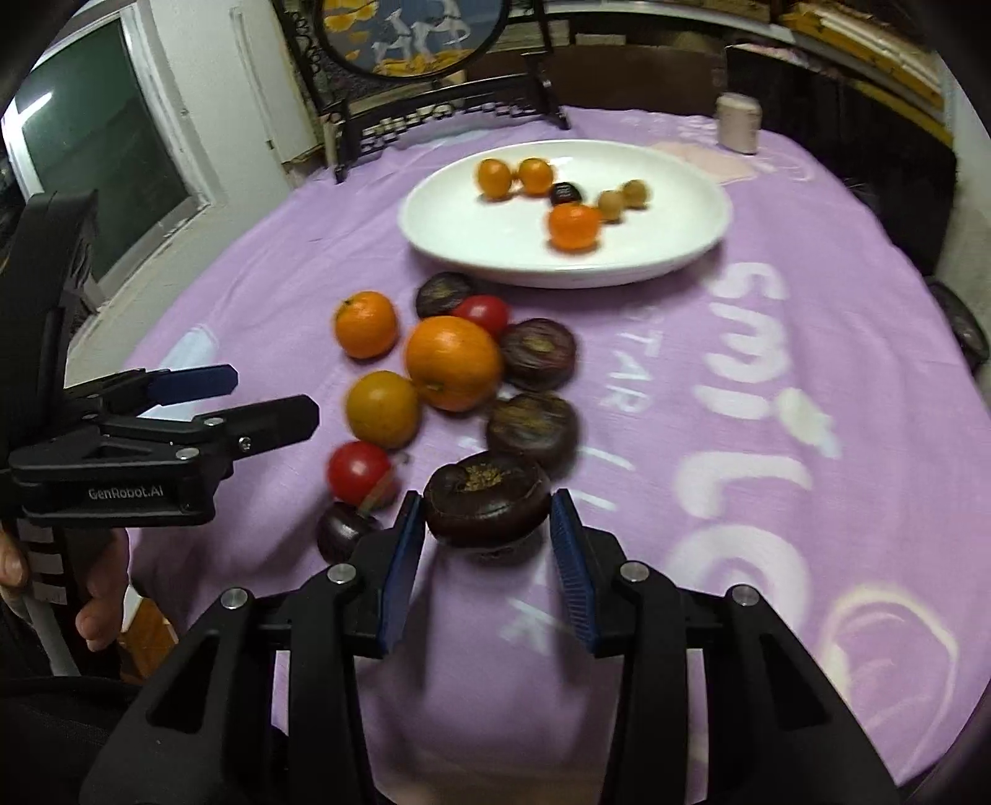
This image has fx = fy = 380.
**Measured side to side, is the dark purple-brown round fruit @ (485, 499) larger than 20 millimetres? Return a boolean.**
true

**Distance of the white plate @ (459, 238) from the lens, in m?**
Roughly 0.276 metres.

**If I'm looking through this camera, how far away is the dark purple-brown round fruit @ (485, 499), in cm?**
Somewhere near 11.0 centimetres.

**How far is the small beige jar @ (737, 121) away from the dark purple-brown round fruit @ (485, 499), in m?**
I'd say 0.584 metres.

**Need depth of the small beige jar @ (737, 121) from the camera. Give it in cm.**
33.0 centimetres.

